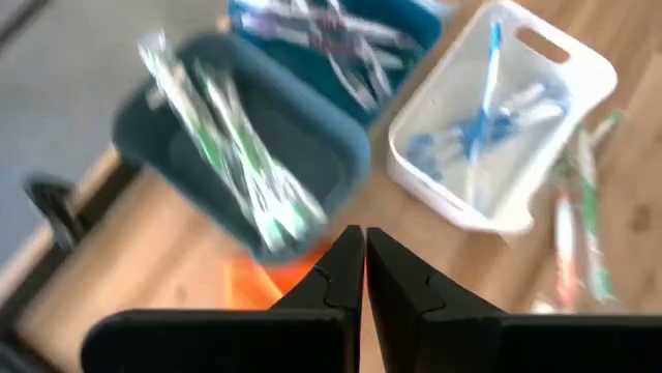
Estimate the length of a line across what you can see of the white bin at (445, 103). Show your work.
Physical size ~ 14.7 cm
Opposite edges: (426, 77), (557, 157)
Apparent size = sqrt((557 - 426)**2 + (157 - 77)**2) = 153 px
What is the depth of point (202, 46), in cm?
31.5
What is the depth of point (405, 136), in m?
0.315
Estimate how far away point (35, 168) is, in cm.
123.3
